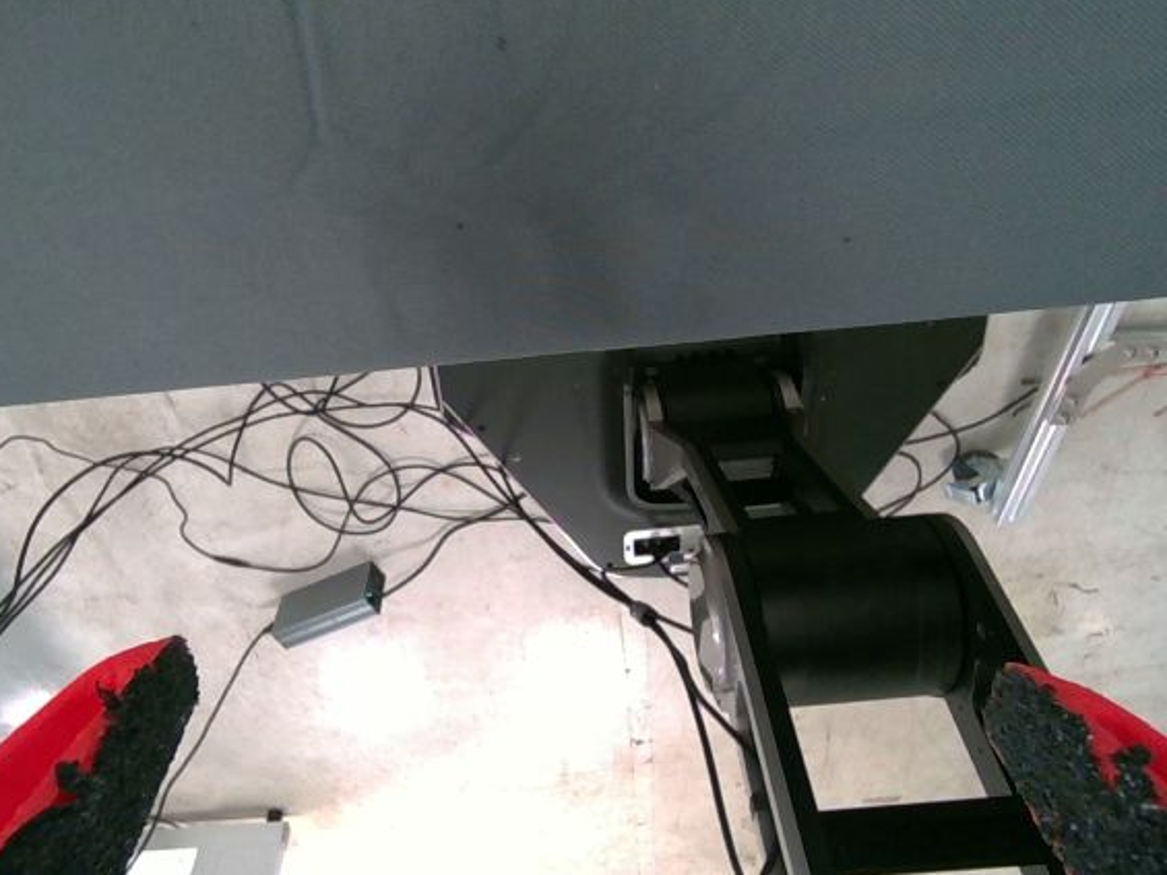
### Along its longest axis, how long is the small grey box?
Roughly 21 cm at its longest.

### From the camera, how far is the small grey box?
The depth is 143 cm.

